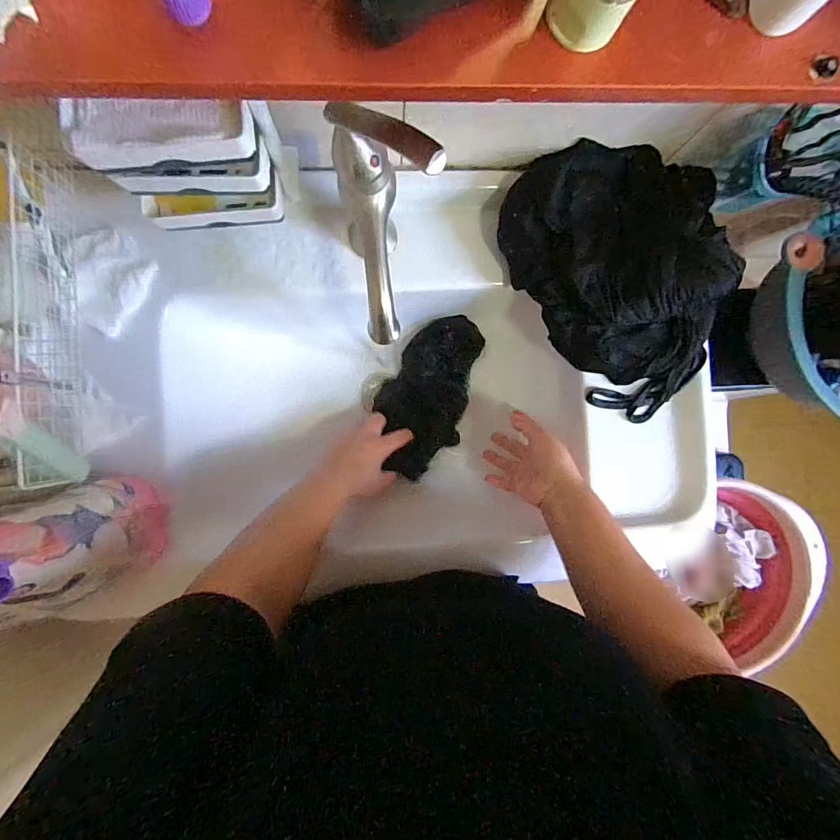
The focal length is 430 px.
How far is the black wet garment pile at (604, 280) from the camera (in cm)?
45.4
